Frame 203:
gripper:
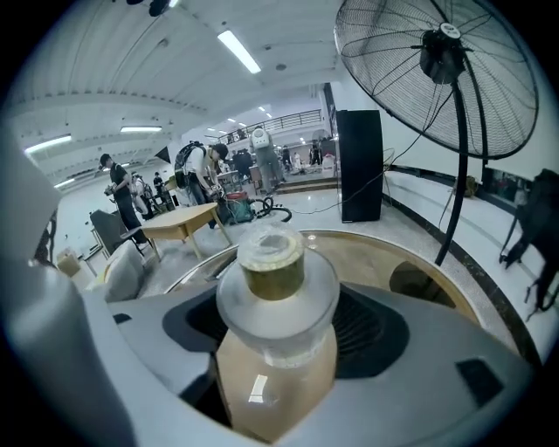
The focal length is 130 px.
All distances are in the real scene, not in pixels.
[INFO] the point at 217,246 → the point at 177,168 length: 1.3 metres
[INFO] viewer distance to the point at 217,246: 1.4 metres
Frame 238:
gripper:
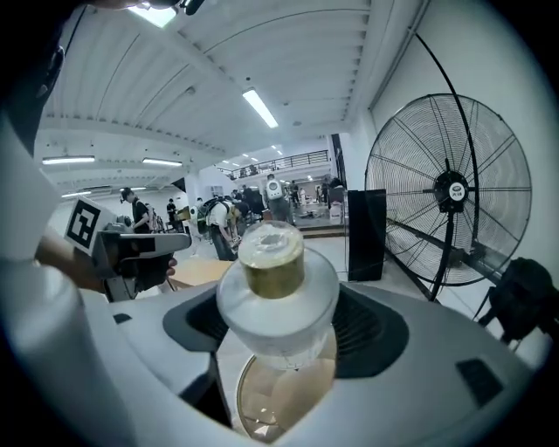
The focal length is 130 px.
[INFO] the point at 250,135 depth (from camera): 3.4 metres
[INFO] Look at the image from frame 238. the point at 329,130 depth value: 3.1 metres
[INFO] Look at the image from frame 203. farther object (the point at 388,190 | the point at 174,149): The point at 174,149
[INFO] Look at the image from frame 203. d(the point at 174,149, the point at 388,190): 6.8 metres
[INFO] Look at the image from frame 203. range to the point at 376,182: 1.1 metres
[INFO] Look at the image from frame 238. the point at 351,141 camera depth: 2.9 metres
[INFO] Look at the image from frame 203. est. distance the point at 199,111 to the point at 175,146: 2.1 metres
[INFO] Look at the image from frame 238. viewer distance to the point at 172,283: 1.2 metres
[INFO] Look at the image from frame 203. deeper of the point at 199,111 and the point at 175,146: The point at 175,146
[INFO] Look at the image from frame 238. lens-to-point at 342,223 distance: 3.4 metres
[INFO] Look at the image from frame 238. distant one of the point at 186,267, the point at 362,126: The point at 362,126
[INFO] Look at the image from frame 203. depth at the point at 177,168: 1.6 metres
